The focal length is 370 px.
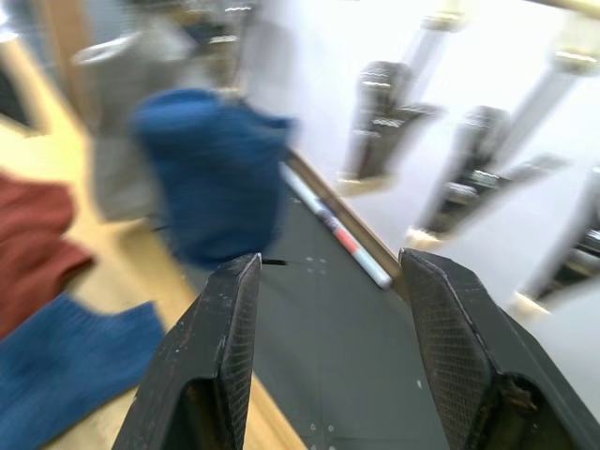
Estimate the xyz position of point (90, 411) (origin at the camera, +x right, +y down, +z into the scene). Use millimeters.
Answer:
(-145, 130, 248)

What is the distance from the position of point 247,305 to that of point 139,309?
0.246 meters

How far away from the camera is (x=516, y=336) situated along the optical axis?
0.206 ft

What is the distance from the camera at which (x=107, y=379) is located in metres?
0.264

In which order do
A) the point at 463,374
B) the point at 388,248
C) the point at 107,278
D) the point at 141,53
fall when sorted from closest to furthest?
the point at 463,374
the point at 141,53
the point at 107,278
the point at 388,248

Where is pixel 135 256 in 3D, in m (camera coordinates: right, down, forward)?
(-0.148, 0.030, 0.326)

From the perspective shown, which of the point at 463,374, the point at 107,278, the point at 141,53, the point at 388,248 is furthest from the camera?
the point at 388,248

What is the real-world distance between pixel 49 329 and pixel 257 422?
0.165m

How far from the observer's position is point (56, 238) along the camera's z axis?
1.025ft

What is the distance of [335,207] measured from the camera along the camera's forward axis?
1296mm

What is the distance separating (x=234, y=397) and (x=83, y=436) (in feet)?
0.831

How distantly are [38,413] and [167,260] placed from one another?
14.2 cm

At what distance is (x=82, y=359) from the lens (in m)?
0.258

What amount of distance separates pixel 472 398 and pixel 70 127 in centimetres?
47.5

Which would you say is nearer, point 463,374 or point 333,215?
point 463,374

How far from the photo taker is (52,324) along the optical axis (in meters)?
0.261

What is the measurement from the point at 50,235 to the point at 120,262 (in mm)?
64

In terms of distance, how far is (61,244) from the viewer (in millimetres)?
310

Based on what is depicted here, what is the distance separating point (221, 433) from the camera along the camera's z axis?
0.064 meters

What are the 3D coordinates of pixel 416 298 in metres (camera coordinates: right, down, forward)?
(0.030, 0.019, 0.094)

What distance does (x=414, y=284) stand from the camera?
95mm

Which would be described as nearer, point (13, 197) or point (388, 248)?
point (13, 197)

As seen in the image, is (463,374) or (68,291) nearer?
(463,374)
